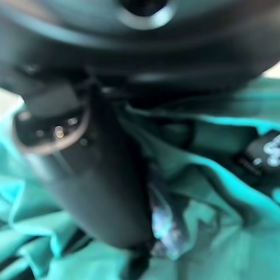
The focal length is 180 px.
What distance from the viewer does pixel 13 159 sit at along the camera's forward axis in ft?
0.358

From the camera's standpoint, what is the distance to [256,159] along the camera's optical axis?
8.5 cm

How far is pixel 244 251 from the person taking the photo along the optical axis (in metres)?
0.091

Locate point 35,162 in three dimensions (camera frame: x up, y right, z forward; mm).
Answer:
(-7, -31, 56)

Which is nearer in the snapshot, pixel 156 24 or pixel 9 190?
pixel 156 24

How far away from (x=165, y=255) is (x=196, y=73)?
7.9 centimetres

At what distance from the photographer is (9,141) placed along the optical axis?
0.372 ft

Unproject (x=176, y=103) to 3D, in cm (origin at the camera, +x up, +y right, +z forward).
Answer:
(1.8, 1.8, 8.7)

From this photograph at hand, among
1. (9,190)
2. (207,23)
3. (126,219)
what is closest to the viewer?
(207,23)

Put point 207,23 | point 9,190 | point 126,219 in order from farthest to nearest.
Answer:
point 9,190, point 126,219, point 207,23

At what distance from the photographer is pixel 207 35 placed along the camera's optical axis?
0.046 meters

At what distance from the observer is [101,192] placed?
5.7cm

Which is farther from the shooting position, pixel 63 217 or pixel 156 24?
pixel 63 217

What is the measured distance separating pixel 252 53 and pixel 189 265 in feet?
0.340

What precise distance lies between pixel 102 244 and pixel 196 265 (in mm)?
51

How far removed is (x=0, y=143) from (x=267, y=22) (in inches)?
5.49

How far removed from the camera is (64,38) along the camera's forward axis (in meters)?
0.055

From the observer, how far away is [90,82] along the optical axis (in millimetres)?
62

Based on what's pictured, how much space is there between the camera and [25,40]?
0.183 feet

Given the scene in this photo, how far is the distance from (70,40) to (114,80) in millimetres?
16

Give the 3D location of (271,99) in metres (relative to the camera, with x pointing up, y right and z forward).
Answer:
(0.017, 0.056, 0.070)
